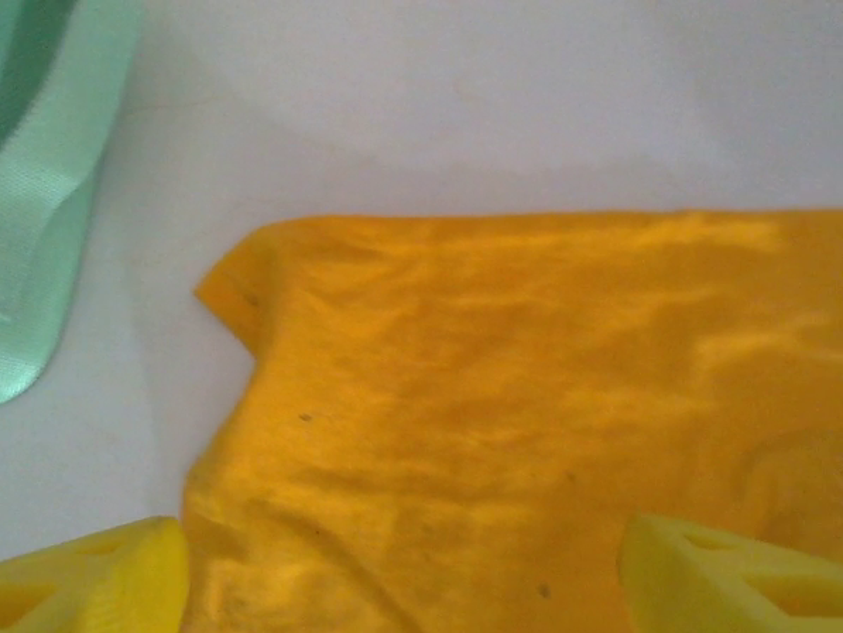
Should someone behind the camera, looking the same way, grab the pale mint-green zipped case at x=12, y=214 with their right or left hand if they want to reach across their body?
Right
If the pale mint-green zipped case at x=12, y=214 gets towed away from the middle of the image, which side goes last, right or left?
Right
